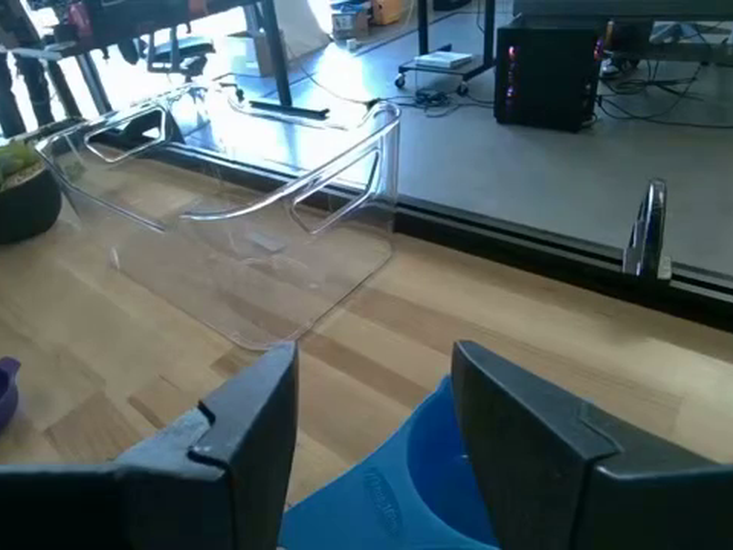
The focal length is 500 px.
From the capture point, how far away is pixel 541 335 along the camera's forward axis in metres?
0.306

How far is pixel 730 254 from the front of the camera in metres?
1.792

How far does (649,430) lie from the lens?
249 mm

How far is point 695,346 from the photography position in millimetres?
289

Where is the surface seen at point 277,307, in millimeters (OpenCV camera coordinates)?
(-58, 21, 314)

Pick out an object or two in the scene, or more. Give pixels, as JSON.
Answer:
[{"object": "blue cup", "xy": [425, 474]}]

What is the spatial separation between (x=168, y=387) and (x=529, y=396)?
0.268 m

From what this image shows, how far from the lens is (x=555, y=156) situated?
2.506 meters

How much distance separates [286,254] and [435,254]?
13.7 centimetres

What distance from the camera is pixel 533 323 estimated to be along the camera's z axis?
31.5cm

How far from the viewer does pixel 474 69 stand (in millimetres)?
3330

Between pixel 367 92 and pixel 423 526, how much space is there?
11.298ft

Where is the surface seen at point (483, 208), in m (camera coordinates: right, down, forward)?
(0.500, -0.287, 2.179)

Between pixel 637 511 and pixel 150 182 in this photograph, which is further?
pixel 150 182

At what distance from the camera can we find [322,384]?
290mm

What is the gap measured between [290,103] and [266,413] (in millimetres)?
3509

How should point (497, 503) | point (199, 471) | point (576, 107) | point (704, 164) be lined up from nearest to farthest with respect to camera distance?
point (199, 471)
point (497, 503)
point (704, 164)
point (576, 107)

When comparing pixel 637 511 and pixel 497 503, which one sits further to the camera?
pixel 497 503
